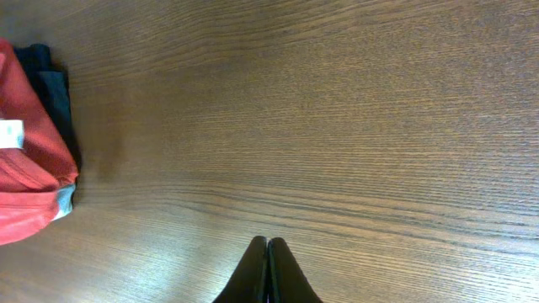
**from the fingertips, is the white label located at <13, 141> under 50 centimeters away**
yep

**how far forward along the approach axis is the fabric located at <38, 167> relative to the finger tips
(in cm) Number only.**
20.6

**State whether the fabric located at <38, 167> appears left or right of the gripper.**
left

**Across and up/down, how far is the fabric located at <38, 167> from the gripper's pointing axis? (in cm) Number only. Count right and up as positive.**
(-26.9, -7.9)

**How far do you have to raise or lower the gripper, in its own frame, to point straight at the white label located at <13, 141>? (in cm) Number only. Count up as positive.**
-4.3

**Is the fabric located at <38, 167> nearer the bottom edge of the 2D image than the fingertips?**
nope

